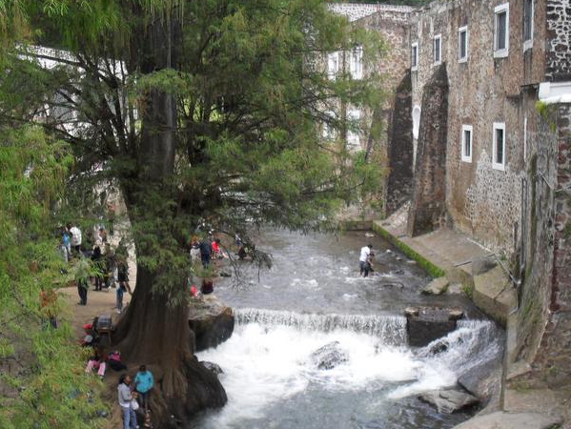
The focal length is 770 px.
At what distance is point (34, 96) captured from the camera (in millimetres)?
11322

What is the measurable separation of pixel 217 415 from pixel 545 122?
7.14 metres

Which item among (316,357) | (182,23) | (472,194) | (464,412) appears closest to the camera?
(182,23)

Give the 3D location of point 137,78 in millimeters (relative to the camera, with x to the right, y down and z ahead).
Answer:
(-2119, -1949, 11212)

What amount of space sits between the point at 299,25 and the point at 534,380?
20.8 feet

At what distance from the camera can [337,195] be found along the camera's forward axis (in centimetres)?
1229

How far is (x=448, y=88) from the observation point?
24.8 metres

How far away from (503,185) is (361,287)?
4450mm

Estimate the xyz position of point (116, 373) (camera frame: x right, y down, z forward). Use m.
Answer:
(-2.81, 2.64, 12.93)

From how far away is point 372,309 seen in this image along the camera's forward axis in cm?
1752

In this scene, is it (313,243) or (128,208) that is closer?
(128,208)

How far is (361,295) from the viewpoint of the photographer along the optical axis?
18869mm

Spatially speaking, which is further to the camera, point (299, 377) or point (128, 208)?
point (299, 377)

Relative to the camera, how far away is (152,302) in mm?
13380

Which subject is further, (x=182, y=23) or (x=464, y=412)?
(x=464, y=412)

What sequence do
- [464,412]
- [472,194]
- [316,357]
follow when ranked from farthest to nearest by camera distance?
1. [472,194]
2. [316,357]
3. [464,412]

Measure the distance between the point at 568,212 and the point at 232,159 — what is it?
4673 millimetres

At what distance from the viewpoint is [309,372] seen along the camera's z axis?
1519 cm

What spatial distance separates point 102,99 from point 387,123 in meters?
18.6

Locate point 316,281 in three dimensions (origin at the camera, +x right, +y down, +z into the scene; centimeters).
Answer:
(83, 176, 2029)

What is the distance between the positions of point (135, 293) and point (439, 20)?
16.1 m

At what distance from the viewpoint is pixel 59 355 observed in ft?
22.5

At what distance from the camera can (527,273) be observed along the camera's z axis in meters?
12.4
